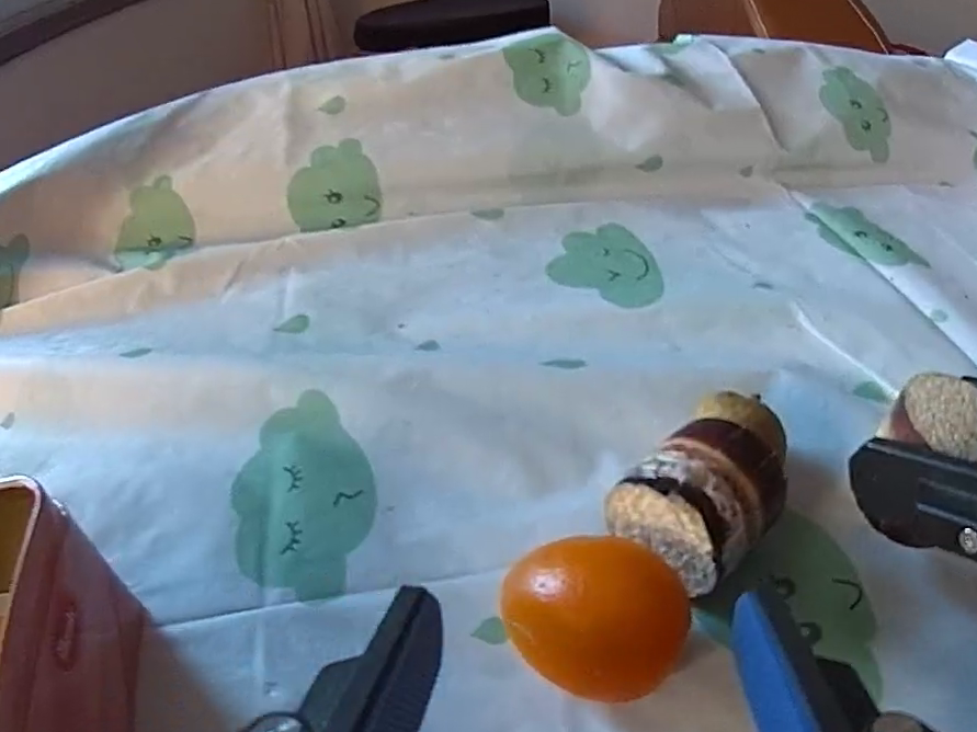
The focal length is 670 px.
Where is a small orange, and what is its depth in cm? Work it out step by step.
Location: (595, 614)
Edge pixels: (533, 550), (663, 679)
Size in pixels = √((663 - 533)² + (679 - 550)²) = 183 px
Actual size ≈ 3.7 cm
Depth = focal length · actual size / size in pixels = 670 · 3.7 / 183 = 13.5 cm
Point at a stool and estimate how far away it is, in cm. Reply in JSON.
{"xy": [431, 21], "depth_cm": 159.8}
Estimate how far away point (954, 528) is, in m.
0.113
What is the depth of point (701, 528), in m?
0.134
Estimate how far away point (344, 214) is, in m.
0.281
